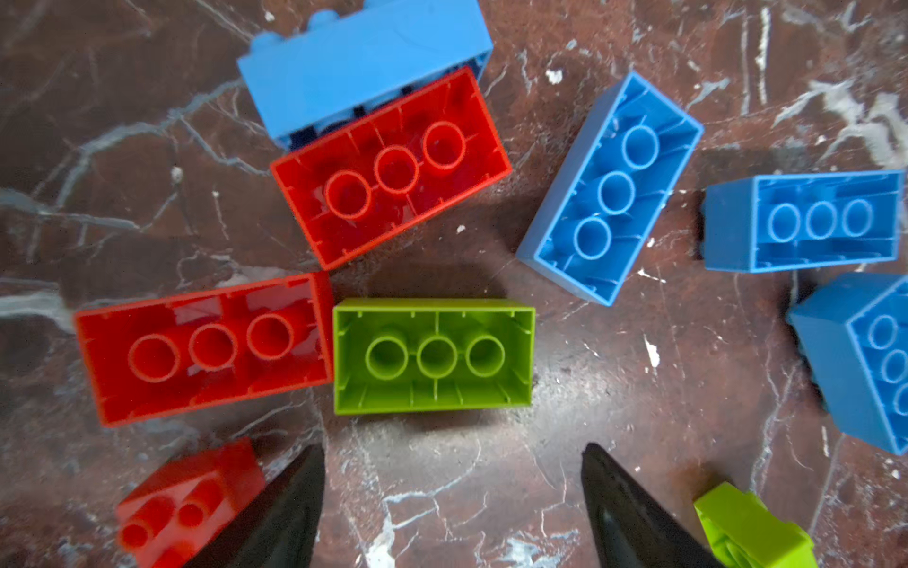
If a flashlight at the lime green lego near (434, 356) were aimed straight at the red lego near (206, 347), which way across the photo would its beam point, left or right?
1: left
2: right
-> 1
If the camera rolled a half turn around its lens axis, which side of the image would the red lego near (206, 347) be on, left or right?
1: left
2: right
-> 2
